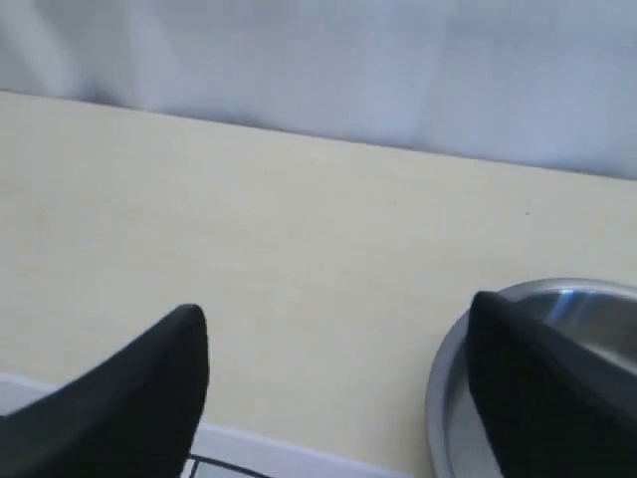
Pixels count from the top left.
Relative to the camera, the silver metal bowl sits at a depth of 0.272 m.
